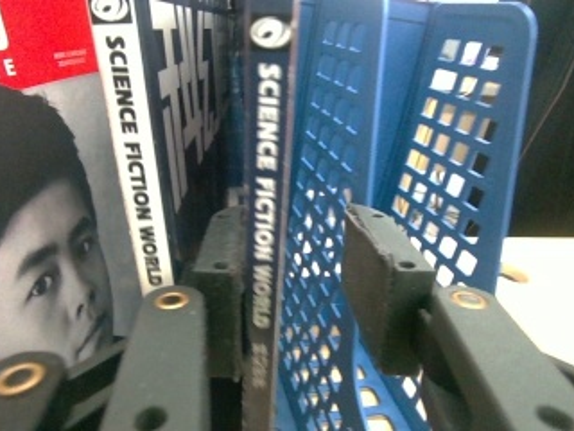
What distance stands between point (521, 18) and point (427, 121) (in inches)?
3.08

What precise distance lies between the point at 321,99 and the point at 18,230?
0.562 feet

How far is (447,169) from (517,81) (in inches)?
2.45

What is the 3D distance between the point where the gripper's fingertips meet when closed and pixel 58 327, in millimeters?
119

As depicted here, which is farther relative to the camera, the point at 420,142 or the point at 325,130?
the point at 420,142

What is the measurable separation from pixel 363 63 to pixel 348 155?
0.146ft

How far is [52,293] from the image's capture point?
0.525 feet

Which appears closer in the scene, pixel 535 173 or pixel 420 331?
pixel 420 331

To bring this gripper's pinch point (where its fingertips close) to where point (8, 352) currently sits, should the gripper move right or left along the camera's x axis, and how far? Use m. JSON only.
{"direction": "left", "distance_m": 0.103}

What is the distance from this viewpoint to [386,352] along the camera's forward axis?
0.084 metres

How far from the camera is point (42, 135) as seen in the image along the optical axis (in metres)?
0.159

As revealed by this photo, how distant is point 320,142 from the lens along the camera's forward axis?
23.6 centimetres

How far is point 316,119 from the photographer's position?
24.1cm

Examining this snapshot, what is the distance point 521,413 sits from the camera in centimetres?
4.9

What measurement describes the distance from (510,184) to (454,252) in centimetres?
5.4

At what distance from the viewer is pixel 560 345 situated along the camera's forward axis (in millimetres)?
406

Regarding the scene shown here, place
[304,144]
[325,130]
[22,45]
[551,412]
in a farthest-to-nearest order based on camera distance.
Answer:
[304,144], [325,130], [22,45], [551,412]

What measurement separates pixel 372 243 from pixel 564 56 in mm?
1588

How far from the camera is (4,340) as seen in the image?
13.1 centimetres

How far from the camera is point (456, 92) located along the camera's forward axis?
0.802ft

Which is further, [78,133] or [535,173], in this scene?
[535,173]

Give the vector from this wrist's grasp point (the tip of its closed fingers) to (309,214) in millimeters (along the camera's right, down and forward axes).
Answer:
(13, -7, 141)

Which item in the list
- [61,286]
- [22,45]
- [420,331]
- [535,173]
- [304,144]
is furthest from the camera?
[535,173]

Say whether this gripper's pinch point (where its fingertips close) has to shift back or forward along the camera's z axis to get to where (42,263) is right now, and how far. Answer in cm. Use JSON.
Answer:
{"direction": "forward", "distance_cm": 4.2}

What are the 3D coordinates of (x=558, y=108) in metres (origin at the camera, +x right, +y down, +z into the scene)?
(0.910, -0.360, 1.371)

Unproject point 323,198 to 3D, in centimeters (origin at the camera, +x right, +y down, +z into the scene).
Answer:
(2.1, -1.0, 23.4)

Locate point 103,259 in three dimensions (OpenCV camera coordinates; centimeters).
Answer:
(-10.0, 2.4, 20.5)
